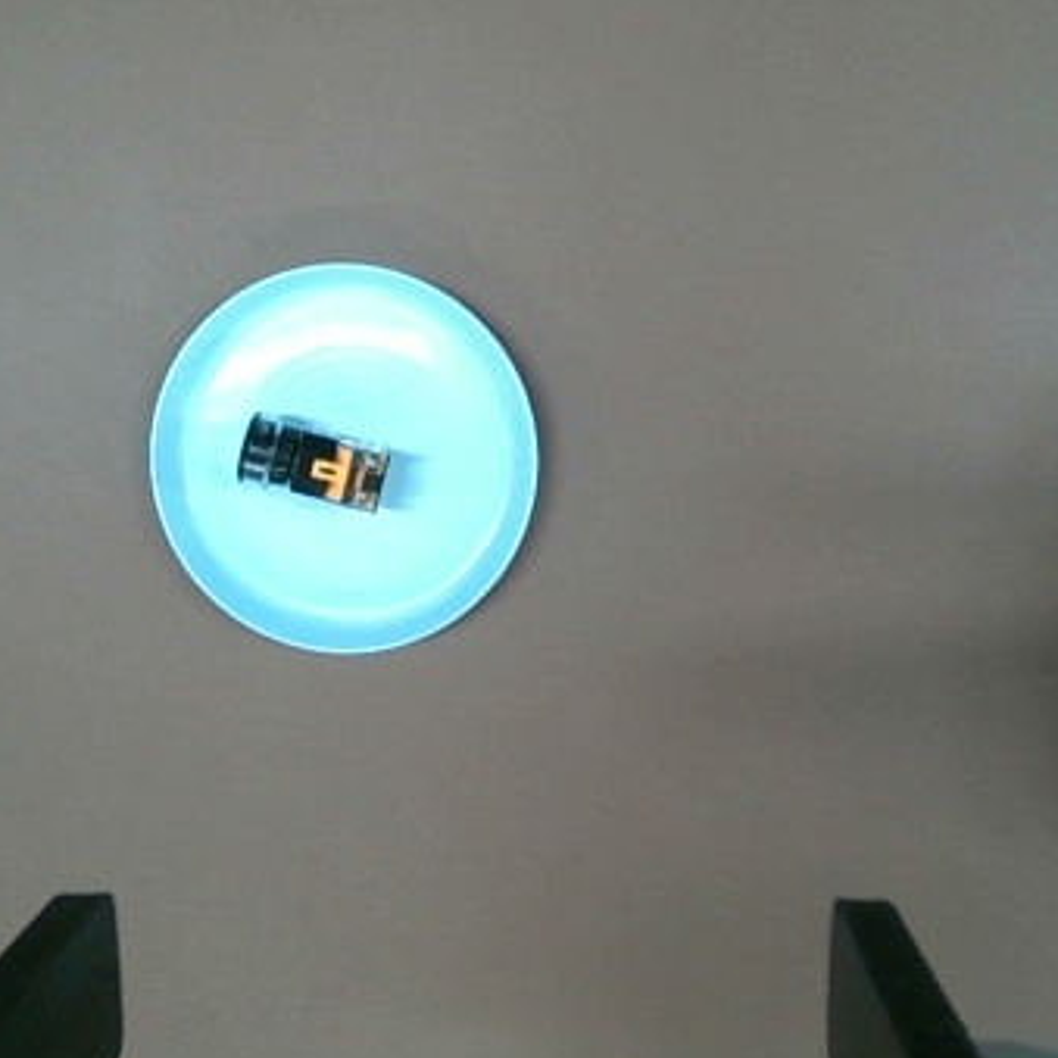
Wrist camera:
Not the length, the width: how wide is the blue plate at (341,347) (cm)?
~19cm.
